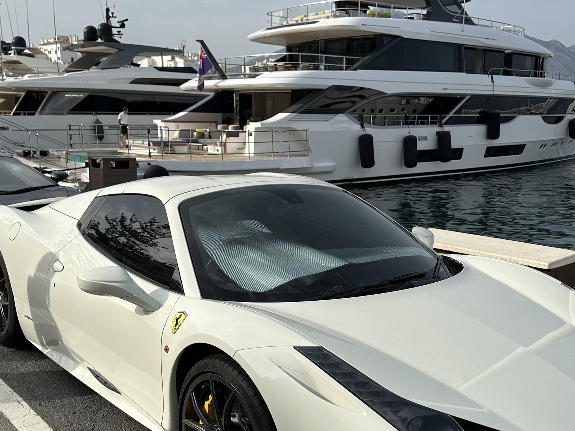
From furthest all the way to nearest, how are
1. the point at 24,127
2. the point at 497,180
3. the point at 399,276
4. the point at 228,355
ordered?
the point at 24,127 → the point at 497,180 → the point at 399,276 → the point at 228,355

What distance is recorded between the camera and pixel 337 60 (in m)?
23.1

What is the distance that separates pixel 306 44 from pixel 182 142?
8.08 metres

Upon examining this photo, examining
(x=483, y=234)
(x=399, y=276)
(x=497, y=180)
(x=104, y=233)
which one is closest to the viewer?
(x=399, y=276)

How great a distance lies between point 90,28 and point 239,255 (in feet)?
116

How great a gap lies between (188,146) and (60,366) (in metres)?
16.0

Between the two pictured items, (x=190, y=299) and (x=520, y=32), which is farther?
(x=520, y=32)

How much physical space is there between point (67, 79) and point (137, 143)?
10.4m

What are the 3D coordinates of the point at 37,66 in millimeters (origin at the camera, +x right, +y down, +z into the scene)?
(-16909, -10086, 44260)

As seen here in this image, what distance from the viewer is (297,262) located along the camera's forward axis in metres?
2.94

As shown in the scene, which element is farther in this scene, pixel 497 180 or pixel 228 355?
pixel 497 180

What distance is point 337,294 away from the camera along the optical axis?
107 inches

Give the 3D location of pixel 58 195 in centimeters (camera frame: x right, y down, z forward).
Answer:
(-237, -20, 670)

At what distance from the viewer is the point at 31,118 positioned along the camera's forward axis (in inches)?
1097

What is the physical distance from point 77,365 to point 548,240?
462 inches

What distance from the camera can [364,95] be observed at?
70.8ft

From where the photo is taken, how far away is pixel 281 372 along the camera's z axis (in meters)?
2.14

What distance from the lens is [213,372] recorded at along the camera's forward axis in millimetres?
2379

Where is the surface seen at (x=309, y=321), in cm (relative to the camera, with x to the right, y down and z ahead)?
(9, 40, 245)

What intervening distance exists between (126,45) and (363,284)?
32554mm

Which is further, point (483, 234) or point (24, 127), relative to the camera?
point (24, 127)

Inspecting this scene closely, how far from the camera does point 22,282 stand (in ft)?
13.3

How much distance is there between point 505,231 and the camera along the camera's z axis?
14.4 meters
